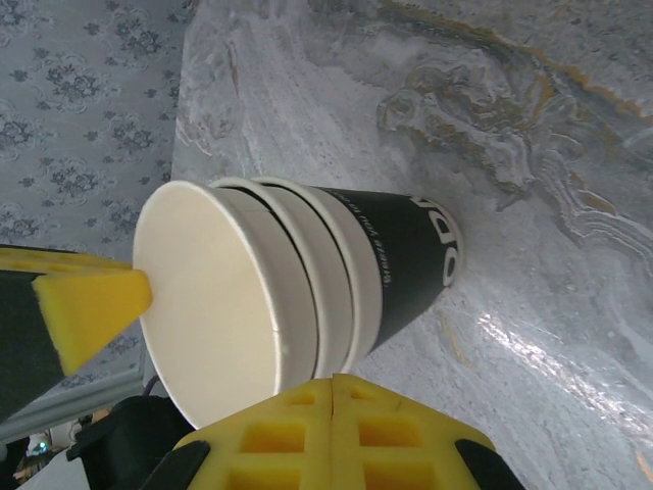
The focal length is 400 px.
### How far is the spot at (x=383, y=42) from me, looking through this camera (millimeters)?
240 millimeters

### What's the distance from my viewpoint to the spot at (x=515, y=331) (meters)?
0.201 meters

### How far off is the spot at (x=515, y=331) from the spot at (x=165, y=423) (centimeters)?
28.2 centimeters

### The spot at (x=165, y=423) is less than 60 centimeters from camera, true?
yes

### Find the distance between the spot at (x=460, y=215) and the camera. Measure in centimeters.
21.6 centimeters

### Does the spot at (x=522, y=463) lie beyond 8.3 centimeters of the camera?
yes

